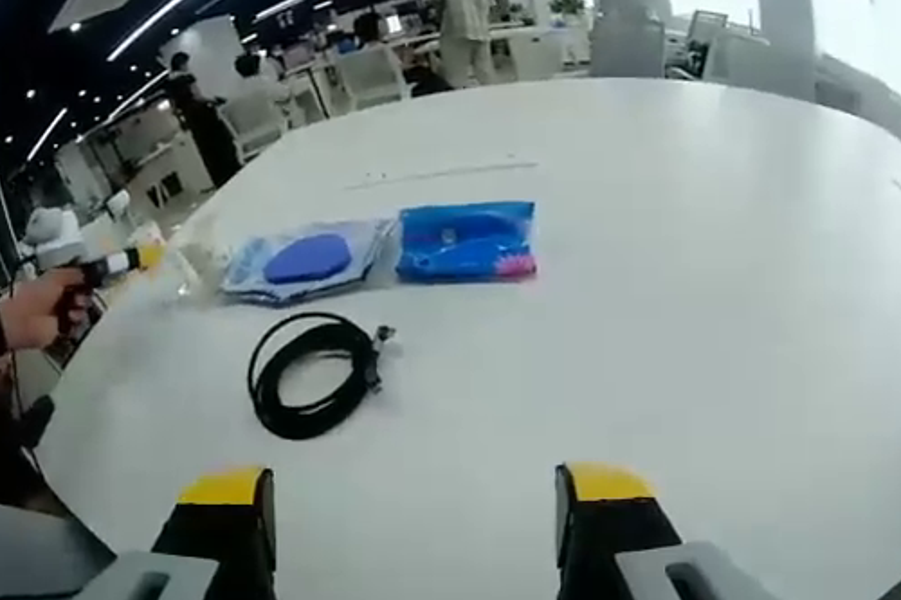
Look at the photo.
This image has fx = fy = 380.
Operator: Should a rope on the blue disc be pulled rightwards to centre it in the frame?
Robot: yes
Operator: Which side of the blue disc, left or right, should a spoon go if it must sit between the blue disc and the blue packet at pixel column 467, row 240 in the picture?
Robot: right
